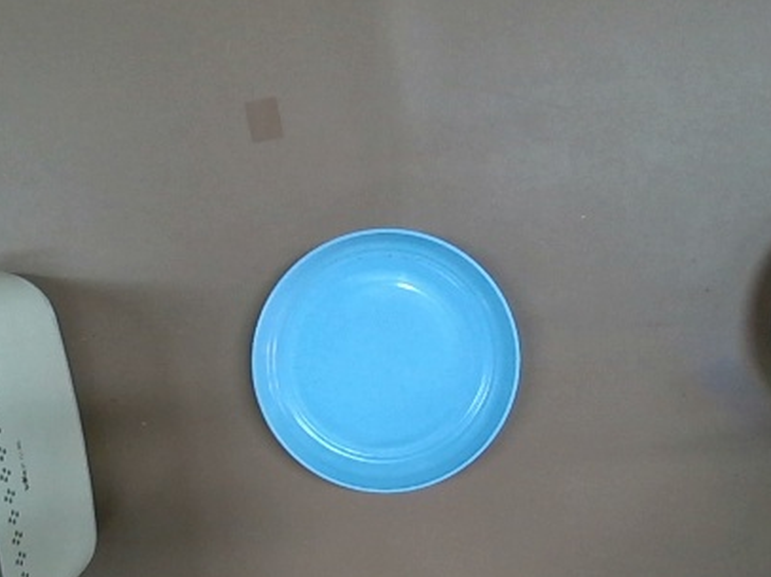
The estimated width of the blue plate is 199 mm.
Along the camera's viewing axis, the blue plate is 557 mm out.
